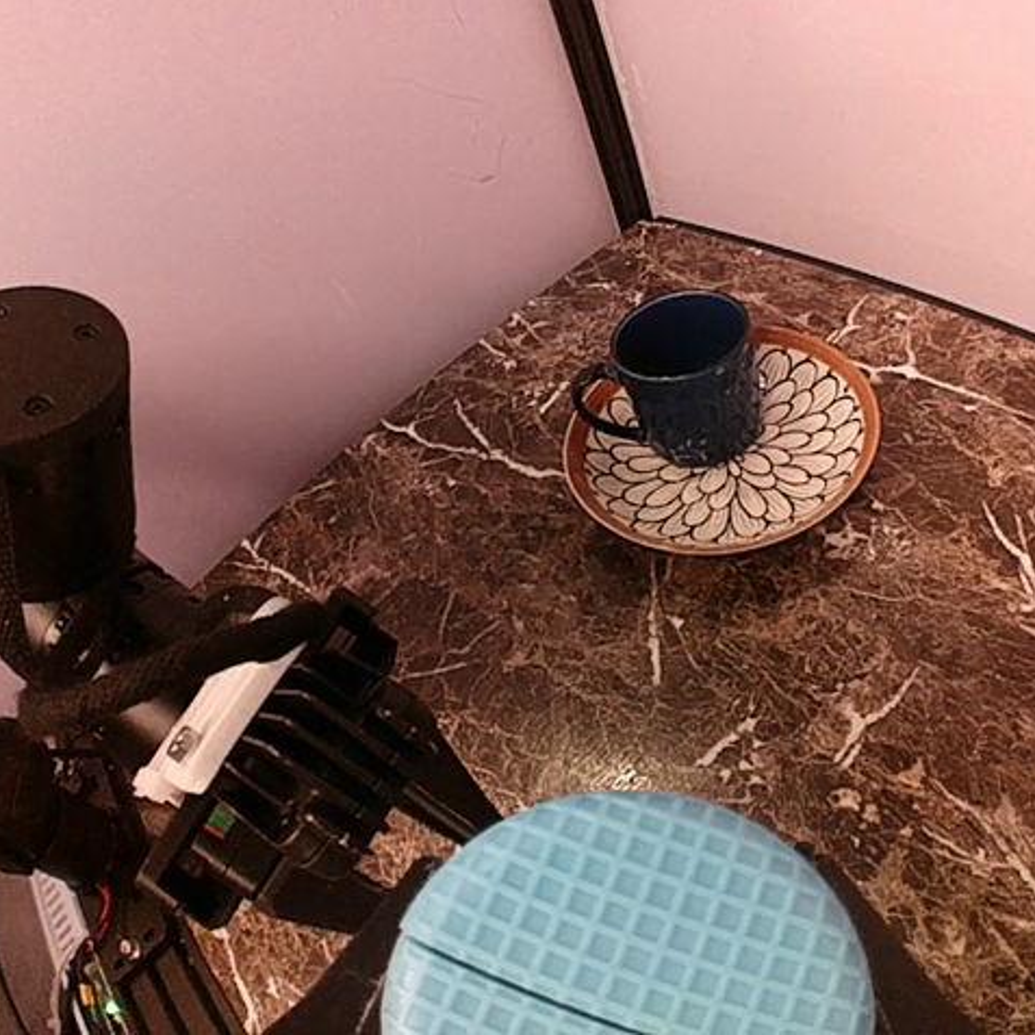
Operator: If the camera turned toward the dark cup and badly overshot, from which edge of the view would the dark cup leave, left or right?
Robot: left
Operator: Which side of the frame should the arm head for if it wants to touch the dark cup: right or left?
Robot: right
Operator: Facing the same way as the lens, would the patterned saucer near (x=810, y=454) be off to your right or left?
Robot: right
